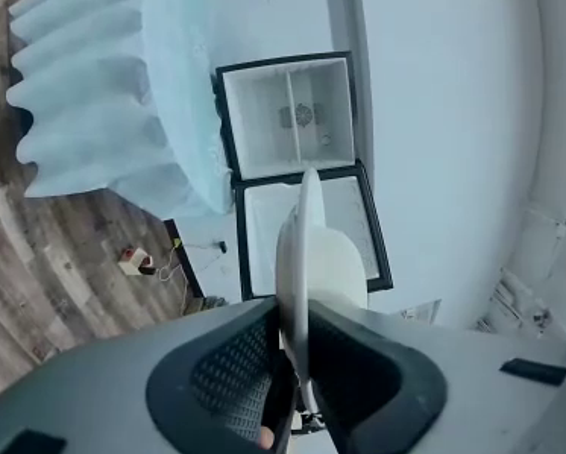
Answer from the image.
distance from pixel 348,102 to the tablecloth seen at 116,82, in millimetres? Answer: I'd say 649 mm.
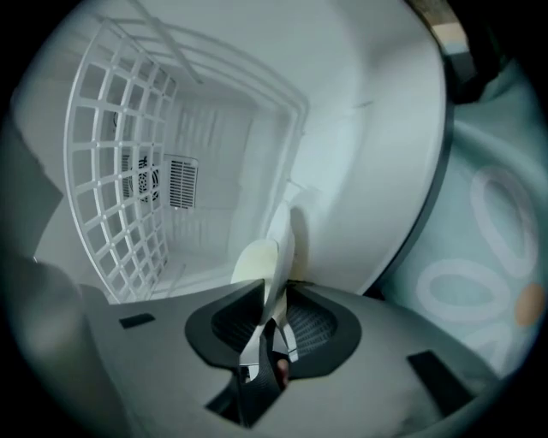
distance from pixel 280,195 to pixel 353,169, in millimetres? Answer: I'd say 134 mm.
